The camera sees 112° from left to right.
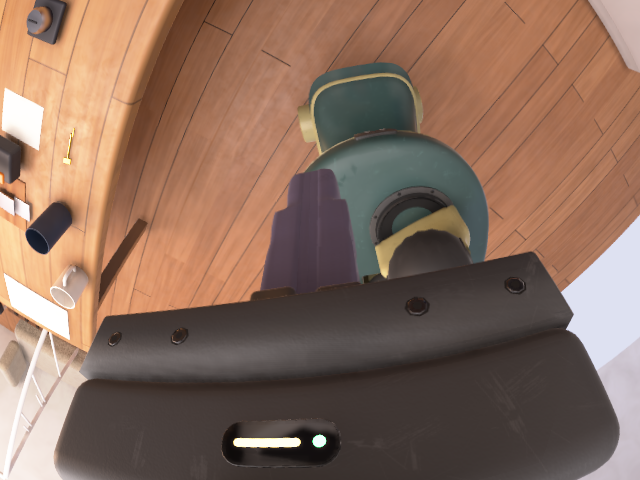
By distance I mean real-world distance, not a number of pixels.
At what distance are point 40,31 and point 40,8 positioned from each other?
0.145 feet

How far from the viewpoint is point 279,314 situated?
6.5 centimetres

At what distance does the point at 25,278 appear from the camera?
78.5 cm

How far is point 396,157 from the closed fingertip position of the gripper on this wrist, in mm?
310

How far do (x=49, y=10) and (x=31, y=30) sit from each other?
0.048 meters

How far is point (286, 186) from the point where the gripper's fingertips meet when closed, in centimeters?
133.7

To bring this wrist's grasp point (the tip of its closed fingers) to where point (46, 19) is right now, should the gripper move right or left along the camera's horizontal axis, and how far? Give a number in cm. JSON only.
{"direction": "left", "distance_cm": 47.7}

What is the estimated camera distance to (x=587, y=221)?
1.564 metres

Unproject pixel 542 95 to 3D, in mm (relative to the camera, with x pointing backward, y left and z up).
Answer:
(-1144, -1004, 652)

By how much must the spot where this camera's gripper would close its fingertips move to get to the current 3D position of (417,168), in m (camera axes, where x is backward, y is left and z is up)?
(-0.285, -0.138, 0.076)

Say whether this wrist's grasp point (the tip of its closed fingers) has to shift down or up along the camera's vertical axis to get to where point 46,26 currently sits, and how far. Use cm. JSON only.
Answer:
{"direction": "up", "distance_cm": 35.6}

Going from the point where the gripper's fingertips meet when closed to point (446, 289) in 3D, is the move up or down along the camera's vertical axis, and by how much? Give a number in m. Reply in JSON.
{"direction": "down", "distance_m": 0.033}

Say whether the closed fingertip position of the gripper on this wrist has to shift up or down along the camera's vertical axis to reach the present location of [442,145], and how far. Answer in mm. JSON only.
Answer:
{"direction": "up", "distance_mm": 110}

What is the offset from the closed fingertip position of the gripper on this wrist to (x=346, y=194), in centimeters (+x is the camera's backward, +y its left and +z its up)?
(-31.2, -4.0, 4.1)

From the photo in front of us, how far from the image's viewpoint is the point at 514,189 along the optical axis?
57.18 inches

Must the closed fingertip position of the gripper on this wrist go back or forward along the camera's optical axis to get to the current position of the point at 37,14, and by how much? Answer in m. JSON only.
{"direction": "forward", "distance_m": 0.169}

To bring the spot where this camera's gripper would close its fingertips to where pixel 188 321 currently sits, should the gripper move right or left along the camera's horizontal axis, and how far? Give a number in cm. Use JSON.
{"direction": "left", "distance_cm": 2.8}

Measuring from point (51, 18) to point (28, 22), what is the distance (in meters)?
0.048

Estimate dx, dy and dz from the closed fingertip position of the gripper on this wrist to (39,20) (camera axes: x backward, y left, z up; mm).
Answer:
(-177, 487, 359)

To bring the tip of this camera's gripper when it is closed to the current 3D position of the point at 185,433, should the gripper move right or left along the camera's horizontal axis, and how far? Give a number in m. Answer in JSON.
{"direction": "left", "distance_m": 0.021}
